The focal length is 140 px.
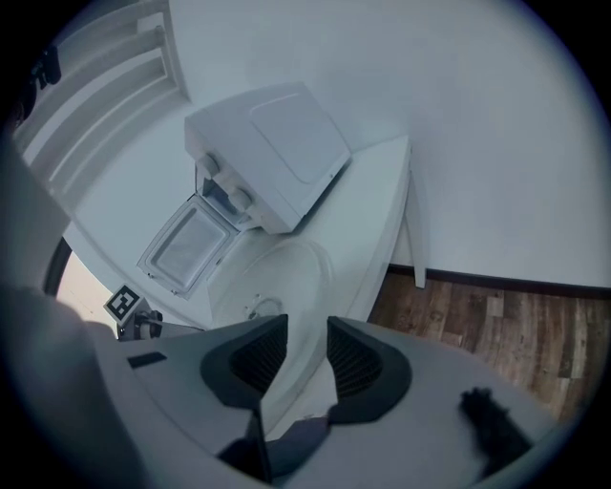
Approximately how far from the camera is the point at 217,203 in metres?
0.505

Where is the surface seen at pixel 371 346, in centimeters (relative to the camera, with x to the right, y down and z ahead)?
(3.0, 4.7, 5.6)

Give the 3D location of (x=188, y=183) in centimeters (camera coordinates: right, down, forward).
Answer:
(-62.6, -32.4, 60.2)

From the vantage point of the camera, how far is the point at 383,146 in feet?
1.023

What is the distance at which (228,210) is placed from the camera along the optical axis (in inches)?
21.23

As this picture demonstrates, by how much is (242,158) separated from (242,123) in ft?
0.200

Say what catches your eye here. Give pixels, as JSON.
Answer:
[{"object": "plate", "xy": [278, 278]}]

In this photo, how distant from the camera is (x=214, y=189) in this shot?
49.3cm

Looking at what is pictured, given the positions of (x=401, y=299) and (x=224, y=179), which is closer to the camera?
(x=224, y=179)

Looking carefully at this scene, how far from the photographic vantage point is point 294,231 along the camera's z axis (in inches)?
11.22

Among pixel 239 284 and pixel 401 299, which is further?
pixel 401 299

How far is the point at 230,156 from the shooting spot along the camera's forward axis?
0.169 meters

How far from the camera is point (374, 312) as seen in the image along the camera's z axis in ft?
2.442

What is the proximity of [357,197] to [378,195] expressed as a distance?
0.038 meters

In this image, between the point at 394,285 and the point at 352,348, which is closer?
the point at 352,348

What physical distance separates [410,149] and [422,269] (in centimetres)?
55.6

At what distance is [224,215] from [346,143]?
513mm

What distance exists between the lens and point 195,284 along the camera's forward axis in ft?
1.538
